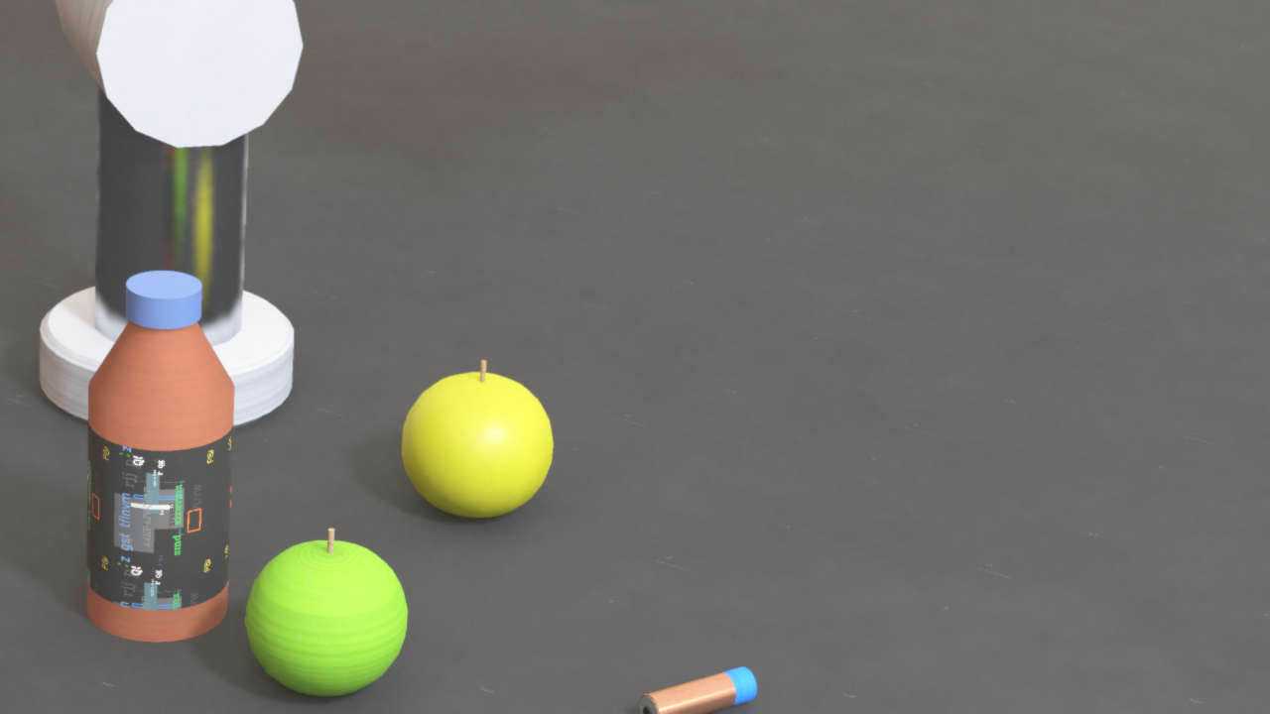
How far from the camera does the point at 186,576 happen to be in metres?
1.027

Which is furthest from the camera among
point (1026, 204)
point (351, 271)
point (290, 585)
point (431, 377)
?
point (1026, 204)

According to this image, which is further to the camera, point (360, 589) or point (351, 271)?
point (351, 271)

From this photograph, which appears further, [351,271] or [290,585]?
[351,271]

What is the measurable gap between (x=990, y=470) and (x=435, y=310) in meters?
0.327

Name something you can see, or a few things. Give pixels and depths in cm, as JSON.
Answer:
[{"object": "bottle", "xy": [160, 469], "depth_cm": 100.3}]

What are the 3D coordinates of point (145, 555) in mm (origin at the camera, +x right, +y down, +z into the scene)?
(-200, 81, 1018)

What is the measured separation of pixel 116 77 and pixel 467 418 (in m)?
0.223

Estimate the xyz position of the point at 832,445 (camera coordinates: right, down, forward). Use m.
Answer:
(0.101, 0.045, 1.274)

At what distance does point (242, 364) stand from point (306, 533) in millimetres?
118

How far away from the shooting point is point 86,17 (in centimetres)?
114.8

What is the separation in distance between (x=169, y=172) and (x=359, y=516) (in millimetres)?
188

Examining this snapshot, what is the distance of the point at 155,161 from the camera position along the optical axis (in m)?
1.178

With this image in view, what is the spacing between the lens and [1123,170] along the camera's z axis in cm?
173.4

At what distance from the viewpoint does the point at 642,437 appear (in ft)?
4.137

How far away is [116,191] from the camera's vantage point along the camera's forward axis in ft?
3.907

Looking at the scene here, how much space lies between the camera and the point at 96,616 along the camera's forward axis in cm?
104.0

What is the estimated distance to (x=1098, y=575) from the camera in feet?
3.838
